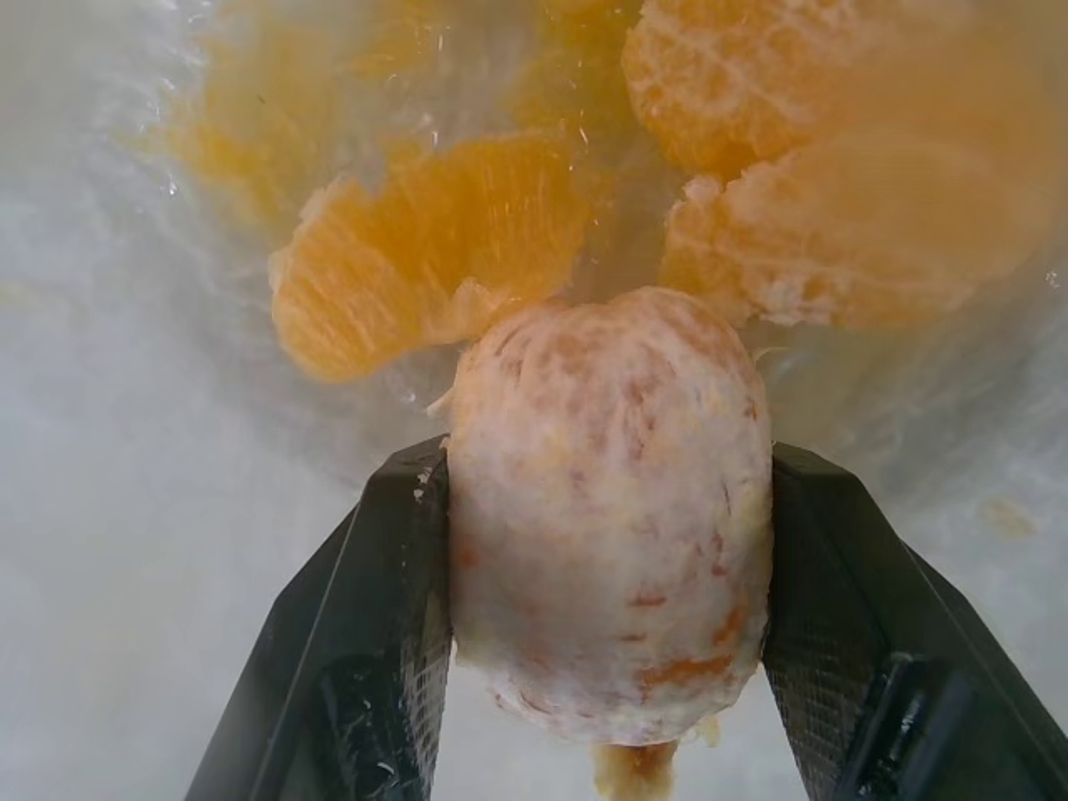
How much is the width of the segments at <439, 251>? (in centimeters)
2.3 centimeters

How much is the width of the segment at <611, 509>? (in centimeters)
3.7 centimeters

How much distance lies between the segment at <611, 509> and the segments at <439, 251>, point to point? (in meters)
0.038 meters

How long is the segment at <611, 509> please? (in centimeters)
5.2 centimeters

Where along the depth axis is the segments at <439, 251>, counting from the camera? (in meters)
0.081 meters

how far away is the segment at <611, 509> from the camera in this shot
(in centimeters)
6.8 centimeters

